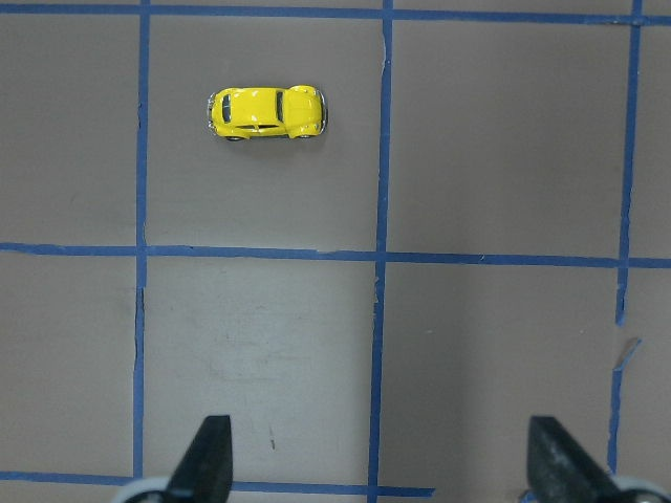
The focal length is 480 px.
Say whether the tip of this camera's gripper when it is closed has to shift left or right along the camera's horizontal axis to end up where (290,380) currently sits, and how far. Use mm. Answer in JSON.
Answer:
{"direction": "left", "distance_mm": 62}

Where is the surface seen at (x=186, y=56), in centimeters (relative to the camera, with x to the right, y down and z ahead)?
(-15.3, -19.4, 48.2)

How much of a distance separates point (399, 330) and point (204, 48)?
13.49 inches

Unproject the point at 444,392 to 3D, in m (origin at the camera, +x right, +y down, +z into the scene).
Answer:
(0.105, 0.144, 0.491)

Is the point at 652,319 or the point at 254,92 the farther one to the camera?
the point at 652,319

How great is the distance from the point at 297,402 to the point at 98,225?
27.0 cm

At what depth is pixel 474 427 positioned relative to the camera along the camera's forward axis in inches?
19.37

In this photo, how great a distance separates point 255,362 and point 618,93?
449 millimetres

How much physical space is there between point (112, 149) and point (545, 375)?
0.492 meters

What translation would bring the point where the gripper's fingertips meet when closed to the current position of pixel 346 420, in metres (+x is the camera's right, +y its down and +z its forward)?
(-0.005, 0.115, 0.334)

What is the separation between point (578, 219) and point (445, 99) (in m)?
0.178

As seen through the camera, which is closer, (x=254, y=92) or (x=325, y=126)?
(x=254, y=92)

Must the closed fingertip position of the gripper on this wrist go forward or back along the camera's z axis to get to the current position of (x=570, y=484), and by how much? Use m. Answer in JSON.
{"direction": "back", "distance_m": 0.043}

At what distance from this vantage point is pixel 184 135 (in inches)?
19.12

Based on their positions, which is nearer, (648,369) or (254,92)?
(254,92)

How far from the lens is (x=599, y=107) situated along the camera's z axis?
1.564 ft

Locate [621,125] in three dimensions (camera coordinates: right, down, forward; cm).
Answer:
(27.7, -12.4, 47.7)

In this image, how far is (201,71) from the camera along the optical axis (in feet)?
1.584

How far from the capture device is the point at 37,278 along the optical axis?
0.493 meters

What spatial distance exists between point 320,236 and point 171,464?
0.924 feet

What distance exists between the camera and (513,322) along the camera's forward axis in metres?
0.487

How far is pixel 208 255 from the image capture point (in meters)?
0.490

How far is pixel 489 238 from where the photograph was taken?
1.588 ft

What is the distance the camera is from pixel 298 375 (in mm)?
493

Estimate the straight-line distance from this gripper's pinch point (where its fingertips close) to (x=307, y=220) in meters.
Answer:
0.341
